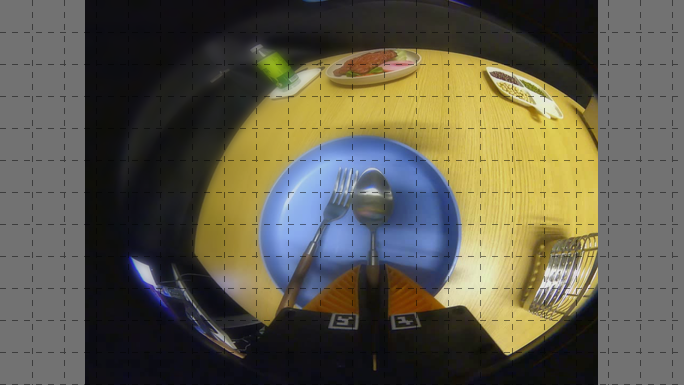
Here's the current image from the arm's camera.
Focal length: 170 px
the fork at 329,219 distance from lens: 178 mm
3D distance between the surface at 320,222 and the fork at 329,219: 13 mm
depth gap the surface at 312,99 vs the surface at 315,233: 123 mm
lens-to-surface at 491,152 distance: 140 mm
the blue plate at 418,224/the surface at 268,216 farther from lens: The surface at 268,216
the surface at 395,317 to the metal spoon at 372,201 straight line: 116 mm
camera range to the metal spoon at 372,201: 159 mm
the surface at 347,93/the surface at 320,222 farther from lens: The surface at 347,93
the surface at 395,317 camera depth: 59 mm
